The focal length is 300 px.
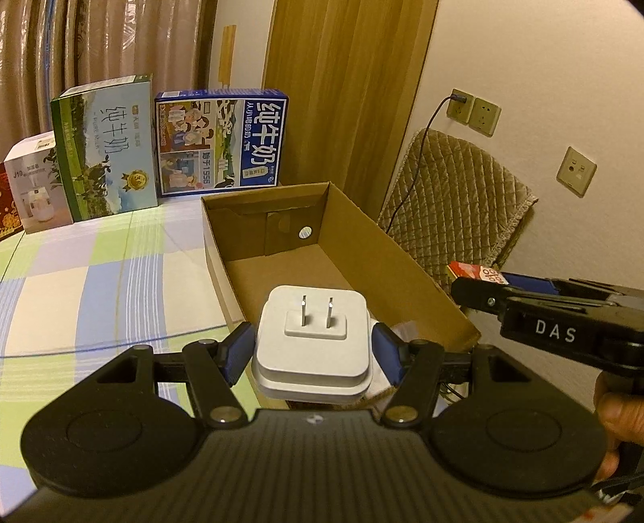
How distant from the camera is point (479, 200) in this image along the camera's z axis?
0.659m

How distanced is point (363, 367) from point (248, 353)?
0.052m

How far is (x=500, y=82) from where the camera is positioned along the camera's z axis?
22.24 inches

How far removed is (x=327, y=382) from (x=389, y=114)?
2.911 feet

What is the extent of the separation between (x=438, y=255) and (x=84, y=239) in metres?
0.857

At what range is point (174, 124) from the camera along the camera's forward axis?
0.509 meters

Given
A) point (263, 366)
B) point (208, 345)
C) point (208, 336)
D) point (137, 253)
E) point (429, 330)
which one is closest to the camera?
point (208, 345)

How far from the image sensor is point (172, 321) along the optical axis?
0.376 metres

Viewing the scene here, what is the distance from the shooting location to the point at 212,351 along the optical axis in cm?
10.0

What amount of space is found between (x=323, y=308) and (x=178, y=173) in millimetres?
558

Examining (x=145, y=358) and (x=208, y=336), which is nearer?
(x=145, y=358)

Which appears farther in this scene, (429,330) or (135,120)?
(135,120)

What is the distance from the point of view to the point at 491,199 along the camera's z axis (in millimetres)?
629

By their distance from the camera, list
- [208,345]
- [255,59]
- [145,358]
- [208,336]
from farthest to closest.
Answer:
[255,59] > [208,336] > [208,345] > [145,358]

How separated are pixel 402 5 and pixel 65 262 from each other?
3.305 ft

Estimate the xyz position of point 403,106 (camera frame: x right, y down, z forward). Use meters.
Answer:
(0.278, -0.465, 0.833)

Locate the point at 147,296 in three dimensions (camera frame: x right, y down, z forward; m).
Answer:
(-0.249, 0.063, 0.398)

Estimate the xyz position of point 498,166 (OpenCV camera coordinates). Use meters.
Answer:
(0.442, -0.212, 0.604)

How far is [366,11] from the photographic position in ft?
1.890

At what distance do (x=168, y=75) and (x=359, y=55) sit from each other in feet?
3.172

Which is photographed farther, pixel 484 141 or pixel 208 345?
pixel 484 141

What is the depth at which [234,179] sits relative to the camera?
643 mm

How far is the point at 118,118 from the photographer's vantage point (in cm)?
41.1
